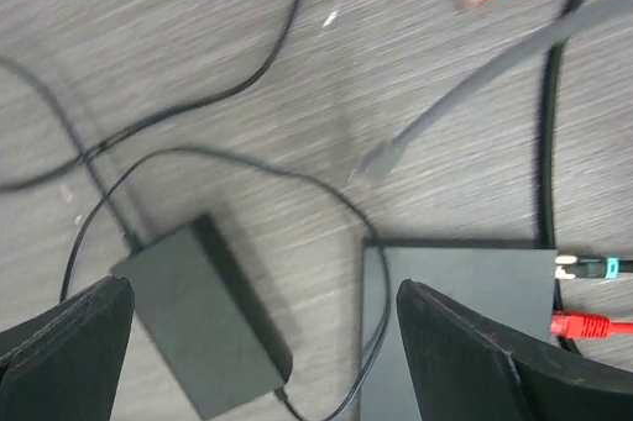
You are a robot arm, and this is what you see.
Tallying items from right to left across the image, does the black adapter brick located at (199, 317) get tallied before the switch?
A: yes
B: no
B
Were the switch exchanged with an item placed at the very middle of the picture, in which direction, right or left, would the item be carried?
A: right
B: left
A
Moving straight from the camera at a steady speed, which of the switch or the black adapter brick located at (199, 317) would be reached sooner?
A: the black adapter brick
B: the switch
B
